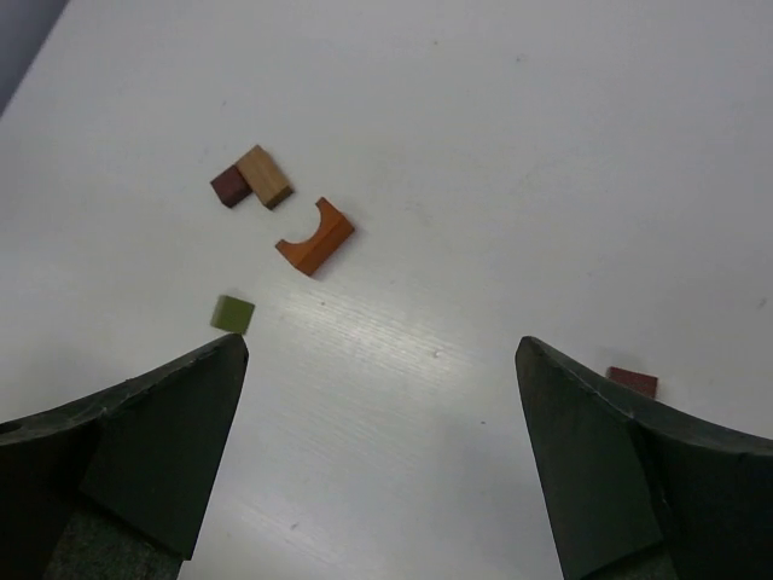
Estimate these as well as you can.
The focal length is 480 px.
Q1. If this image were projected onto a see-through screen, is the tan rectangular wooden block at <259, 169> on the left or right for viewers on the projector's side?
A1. left

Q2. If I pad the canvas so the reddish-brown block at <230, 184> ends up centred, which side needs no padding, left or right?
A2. right

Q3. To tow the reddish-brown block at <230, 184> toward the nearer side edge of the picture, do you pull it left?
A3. yes

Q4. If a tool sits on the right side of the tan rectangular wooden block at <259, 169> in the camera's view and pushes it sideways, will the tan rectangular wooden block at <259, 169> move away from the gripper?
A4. yes

